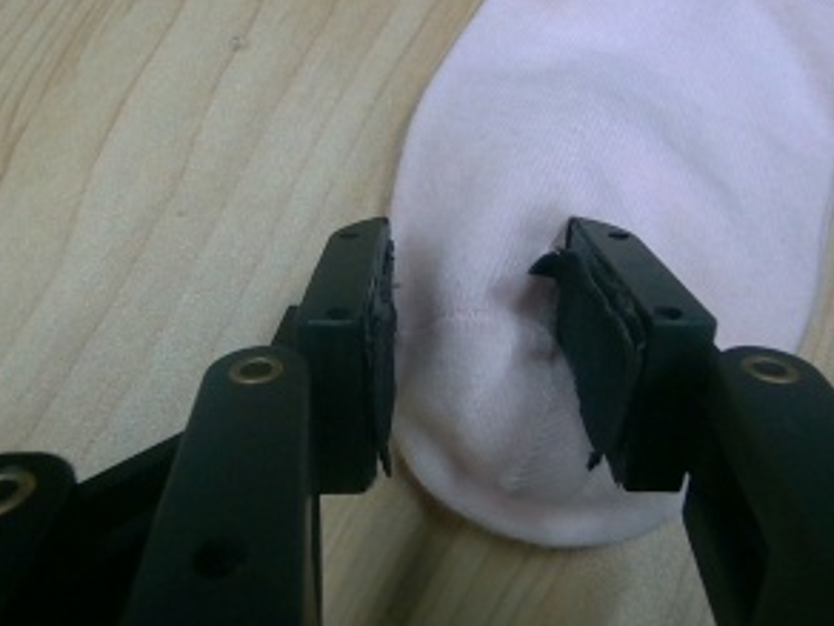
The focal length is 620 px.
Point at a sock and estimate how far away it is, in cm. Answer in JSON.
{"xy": [646, 92], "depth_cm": 11.5}
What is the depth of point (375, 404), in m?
0.074
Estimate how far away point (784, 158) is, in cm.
11.6
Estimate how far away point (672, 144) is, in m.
0.110
